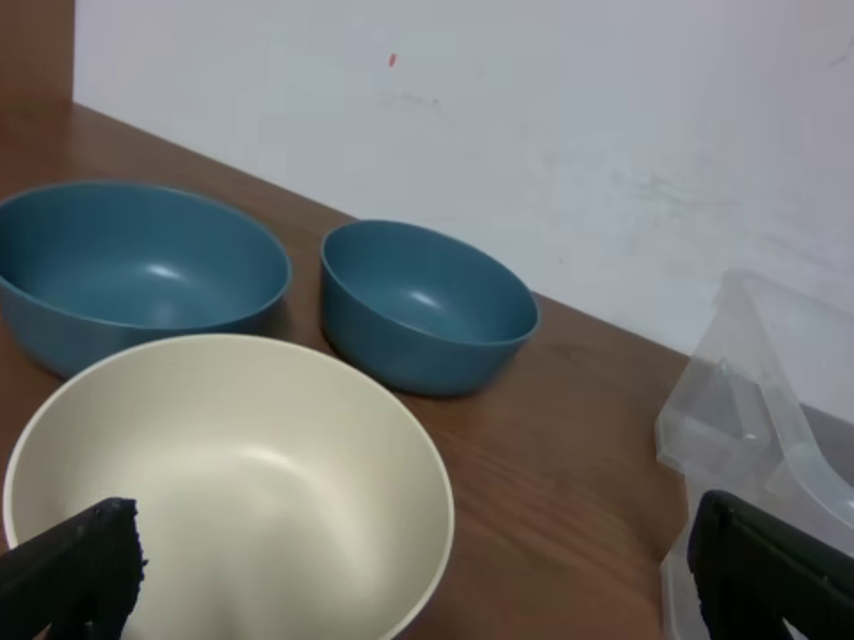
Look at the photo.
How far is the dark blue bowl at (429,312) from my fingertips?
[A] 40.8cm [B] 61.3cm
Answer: A
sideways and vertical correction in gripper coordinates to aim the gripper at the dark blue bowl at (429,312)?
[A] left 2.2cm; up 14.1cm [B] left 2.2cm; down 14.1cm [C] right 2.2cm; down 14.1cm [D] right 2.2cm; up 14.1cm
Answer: C
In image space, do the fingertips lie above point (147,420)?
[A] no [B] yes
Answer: A
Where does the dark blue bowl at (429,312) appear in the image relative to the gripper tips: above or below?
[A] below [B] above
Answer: B
